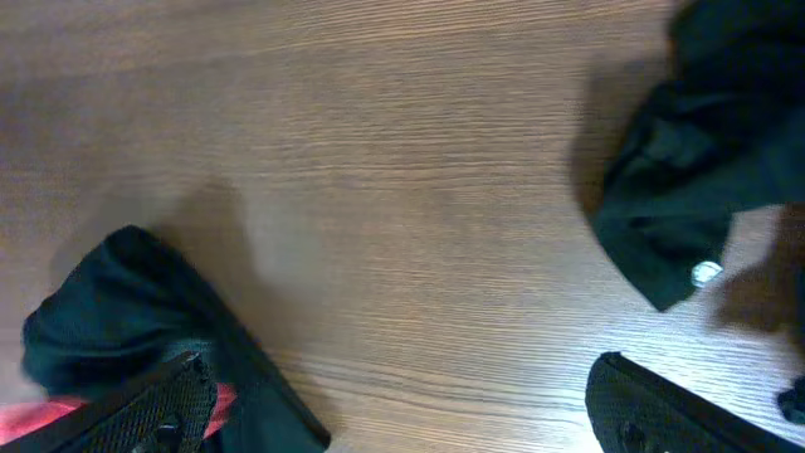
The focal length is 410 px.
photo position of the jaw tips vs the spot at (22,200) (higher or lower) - lower
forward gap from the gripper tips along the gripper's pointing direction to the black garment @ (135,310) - 7 in
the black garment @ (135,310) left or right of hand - left
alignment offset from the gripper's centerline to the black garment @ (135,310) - left: 8 in / down: 5 in
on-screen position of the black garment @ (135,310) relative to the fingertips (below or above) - above
